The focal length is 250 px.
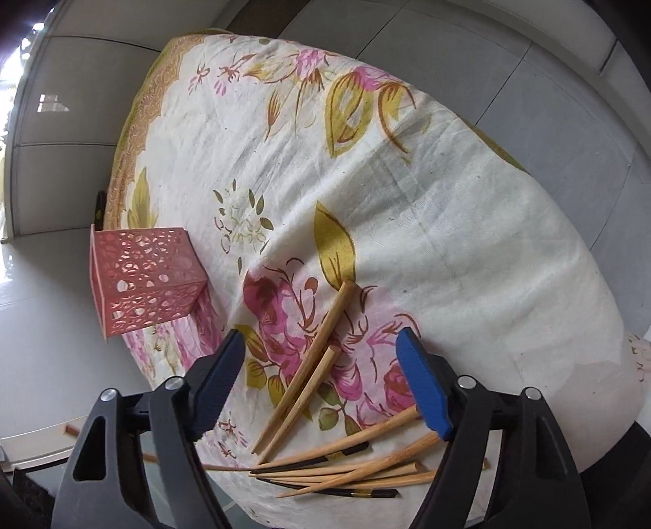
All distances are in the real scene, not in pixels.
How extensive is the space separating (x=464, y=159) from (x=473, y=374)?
4.14 inches

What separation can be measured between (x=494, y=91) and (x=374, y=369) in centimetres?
49.1

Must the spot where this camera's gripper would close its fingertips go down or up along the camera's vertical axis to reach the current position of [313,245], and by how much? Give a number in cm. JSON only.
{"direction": "up", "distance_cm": 5.0}

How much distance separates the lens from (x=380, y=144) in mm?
112

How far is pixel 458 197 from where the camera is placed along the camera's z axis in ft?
0.324

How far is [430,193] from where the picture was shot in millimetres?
106

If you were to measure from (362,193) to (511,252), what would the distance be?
7.9 cm

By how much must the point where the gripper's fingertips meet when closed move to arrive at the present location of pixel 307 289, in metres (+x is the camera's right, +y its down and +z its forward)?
(-0.009, -0.024, 0.022)

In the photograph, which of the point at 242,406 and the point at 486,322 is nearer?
the point at 486,322

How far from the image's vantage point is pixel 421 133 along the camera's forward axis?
0.101 m

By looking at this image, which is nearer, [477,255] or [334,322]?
[477,255]

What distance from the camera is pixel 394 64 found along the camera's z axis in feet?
1.197

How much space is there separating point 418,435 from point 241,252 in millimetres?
176

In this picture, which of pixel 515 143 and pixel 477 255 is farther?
pixel 515 143

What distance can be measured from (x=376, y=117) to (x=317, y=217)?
65 millimetres

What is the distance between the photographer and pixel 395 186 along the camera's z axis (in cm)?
11.4

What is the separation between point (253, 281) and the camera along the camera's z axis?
0.163 meters

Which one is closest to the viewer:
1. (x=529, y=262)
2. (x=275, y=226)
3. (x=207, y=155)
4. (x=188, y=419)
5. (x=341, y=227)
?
(x=188, y=419)

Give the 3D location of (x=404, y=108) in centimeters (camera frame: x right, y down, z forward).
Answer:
(4.2, -8.1, 10.3)

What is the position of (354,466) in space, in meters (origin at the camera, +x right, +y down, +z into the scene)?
(0.026, 0.149, 0.146)

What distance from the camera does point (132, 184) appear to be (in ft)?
1.027

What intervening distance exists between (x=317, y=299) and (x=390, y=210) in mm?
67

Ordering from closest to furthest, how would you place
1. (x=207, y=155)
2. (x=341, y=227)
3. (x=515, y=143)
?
1. (x=341, y=227)
2. (x=207, y=155)
3. (x=515, y=143)

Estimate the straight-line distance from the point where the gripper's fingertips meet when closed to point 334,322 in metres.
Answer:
0.015

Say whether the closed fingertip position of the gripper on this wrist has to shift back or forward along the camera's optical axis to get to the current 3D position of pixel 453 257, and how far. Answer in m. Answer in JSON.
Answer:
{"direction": "back", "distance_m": 0.025}

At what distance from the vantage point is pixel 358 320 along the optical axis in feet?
0.447

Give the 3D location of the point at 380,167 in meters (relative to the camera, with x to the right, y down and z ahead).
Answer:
(0.029, -0.051, 0.115)
